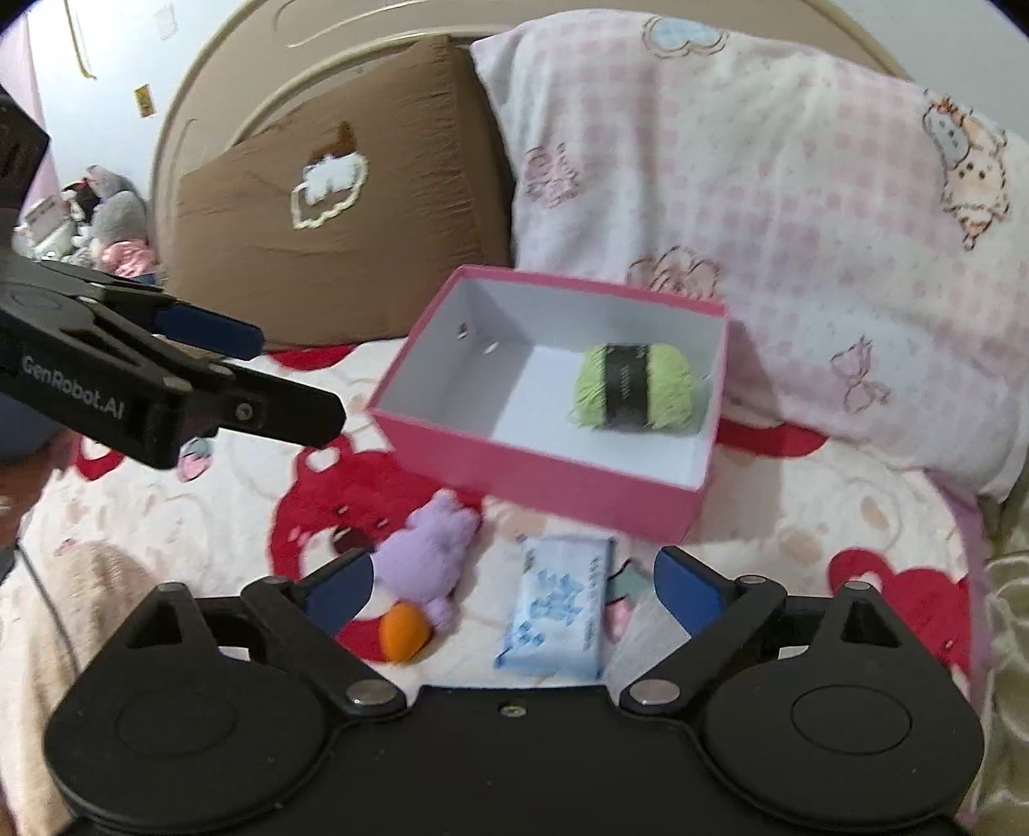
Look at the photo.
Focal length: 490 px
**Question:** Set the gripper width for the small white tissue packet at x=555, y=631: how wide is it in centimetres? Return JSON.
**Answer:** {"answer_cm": 7.0}

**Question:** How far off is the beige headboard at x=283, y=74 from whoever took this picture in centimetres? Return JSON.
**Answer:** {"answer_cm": 41.1}

